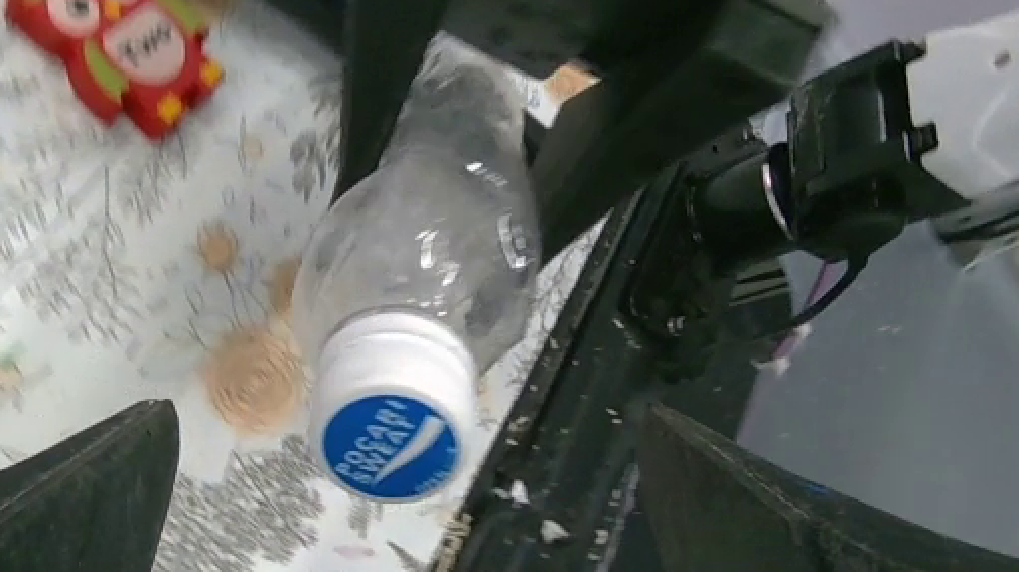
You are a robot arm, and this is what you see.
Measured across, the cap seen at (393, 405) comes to 0.03 m.
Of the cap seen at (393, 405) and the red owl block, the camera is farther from the red owl block.
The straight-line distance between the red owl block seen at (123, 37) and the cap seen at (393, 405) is 0.22 m.
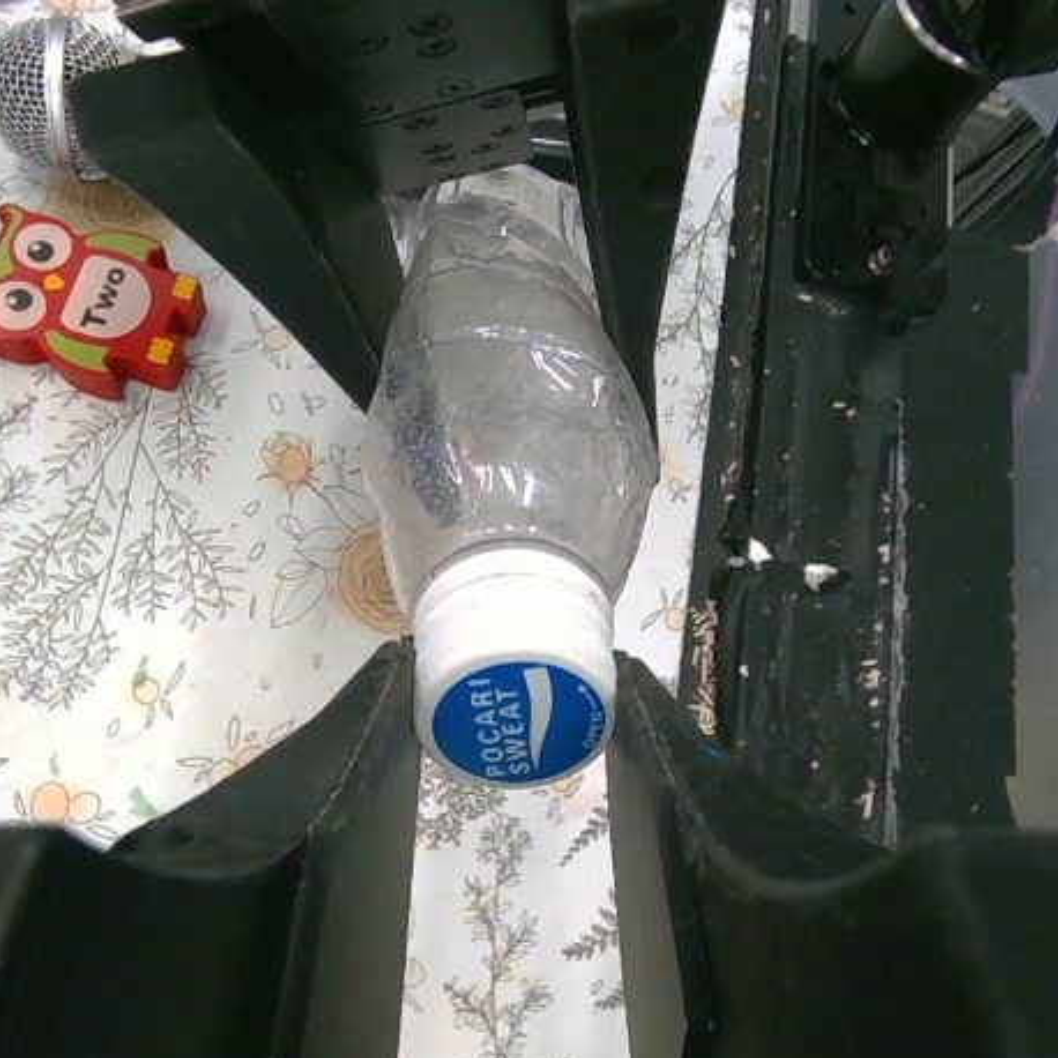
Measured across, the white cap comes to 0.03 m.
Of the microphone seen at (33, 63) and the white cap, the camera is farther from the microphone.
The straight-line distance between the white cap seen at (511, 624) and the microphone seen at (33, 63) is 0.28 m.
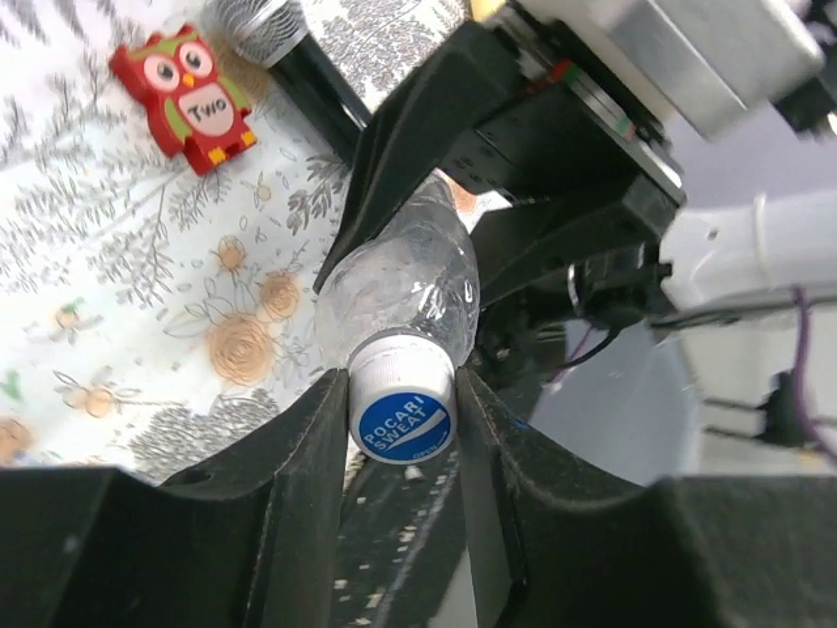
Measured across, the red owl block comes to 0.05 m.
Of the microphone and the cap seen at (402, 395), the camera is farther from the microphone.
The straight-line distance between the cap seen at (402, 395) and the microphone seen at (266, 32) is 0.25 m.
